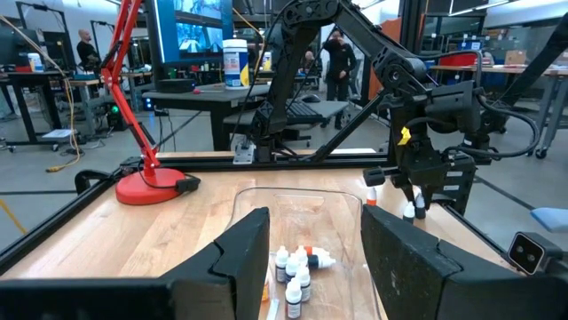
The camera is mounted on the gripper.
1. Along the gripper's pointing direction, how far is the fingertip plane from the small bottle at (293, 263)? Round it.
Estimated 21 centimeters.
2. With depth held fixed, what translation aligns the gripper with the small bottle at (293, 263)? Round it.
Jog 0 centimeters left and 20 centimeters down.
